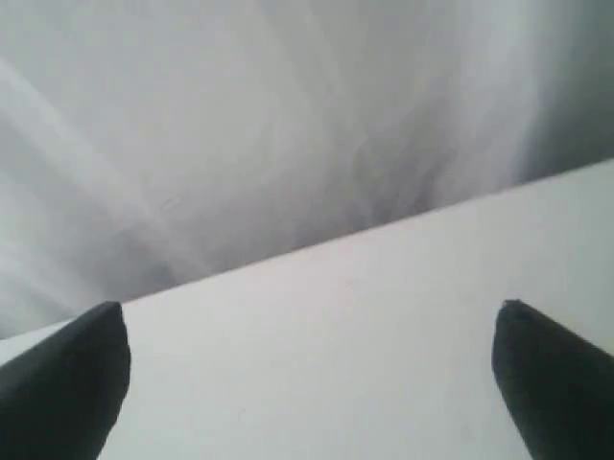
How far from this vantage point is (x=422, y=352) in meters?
0.459

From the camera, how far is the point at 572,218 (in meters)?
0.507

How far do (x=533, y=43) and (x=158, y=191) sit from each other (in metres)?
0.502

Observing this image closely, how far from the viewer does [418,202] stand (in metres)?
0.690

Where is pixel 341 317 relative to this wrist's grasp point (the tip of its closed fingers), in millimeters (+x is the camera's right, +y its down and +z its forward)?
(37, 89, 402)

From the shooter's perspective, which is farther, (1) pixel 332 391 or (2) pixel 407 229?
(2) pixel 407 229

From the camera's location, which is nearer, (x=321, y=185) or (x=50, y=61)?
(x=50, y=61)

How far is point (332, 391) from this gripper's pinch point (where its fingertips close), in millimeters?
377

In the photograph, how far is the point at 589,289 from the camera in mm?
442

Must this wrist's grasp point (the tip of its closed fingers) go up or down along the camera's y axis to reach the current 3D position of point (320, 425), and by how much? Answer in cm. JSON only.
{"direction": "down", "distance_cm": 17.2}

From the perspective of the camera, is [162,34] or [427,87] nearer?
[162,34]

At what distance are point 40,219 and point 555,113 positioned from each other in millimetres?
704

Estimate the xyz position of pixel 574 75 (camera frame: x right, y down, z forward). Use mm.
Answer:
(317, -158, 564)

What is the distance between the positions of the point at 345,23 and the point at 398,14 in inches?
2.26

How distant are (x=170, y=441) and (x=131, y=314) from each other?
0.209 meters

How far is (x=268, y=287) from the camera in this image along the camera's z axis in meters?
0.596

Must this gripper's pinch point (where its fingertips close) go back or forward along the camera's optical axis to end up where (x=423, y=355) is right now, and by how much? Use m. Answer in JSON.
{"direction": "forward", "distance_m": 0.337}

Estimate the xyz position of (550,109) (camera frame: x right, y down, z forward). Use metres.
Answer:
(0.303, -0.123, 0.592)

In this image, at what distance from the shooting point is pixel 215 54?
0.527 meters

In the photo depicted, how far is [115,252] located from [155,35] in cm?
36.3

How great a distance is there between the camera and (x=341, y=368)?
0.479 m

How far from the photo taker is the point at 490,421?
395 millimetres

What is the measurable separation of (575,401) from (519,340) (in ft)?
0.064

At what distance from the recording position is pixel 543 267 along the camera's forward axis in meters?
0.476

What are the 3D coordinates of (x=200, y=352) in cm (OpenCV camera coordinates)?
(-12.5, 17.1, 56.4)

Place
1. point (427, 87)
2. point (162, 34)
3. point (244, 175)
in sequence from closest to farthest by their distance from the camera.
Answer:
point (162, 34)
point (427, 87)
point (244, 175)

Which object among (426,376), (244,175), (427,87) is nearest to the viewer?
(426,376)
